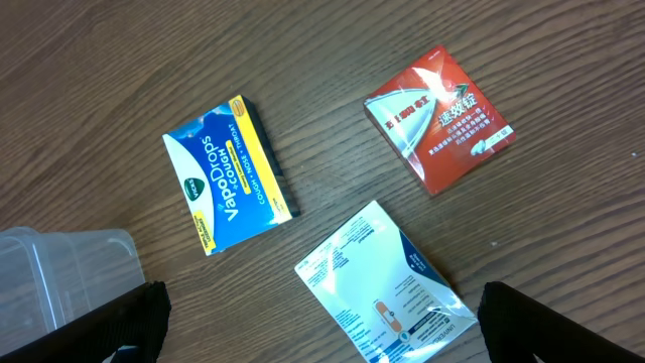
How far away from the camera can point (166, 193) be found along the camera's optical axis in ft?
1.02

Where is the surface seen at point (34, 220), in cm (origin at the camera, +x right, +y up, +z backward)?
(-30.3, -4.3, -34.4)

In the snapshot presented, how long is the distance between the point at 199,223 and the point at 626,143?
330 millimetres

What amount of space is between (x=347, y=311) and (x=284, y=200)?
94mm

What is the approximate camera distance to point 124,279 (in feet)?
0.91

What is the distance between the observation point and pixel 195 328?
0.986ft

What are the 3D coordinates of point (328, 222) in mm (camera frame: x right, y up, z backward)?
(7, -36, -278)

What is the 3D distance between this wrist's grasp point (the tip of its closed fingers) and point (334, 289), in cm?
15.0

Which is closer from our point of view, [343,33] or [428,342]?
[428,342]

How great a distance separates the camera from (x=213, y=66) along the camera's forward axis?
1.006 ft

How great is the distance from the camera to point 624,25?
9.36 inches

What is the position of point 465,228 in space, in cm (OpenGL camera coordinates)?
(11.4, -3.8, -25.5)

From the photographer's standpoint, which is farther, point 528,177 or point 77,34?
point 77,34

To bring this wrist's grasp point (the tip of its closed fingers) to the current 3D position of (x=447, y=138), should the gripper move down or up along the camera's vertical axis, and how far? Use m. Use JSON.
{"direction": "up", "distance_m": 0.064}

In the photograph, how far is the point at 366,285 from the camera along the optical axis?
0.766ft

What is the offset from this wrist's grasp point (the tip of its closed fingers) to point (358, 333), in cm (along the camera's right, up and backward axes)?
(2.8, -7.4, -13.6)

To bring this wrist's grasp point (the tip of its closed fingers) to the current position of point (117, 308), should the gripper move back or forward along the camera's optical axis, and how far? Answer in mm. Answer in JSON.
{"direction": "back", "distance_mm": 20}

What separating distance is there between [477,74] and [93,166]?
0.37 meters

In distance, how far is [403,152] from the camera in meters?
0.24

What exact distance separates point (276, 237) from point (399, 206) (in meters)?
0.11

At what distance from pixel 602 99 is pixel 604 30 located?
5.1cm

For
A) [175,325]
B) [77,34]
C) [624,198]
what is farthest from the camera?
[77,34]

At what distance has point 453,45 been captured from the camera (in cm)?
26.2

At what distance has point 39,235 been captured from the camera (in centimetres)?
22.2

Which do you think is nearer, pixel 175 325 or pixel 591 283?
pixel 591 283

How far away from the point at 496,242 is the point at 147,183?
31.4 cm

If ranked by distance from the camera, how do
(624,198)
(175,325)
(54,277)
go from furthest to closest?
(175,325) → (624,198) → (54,277)
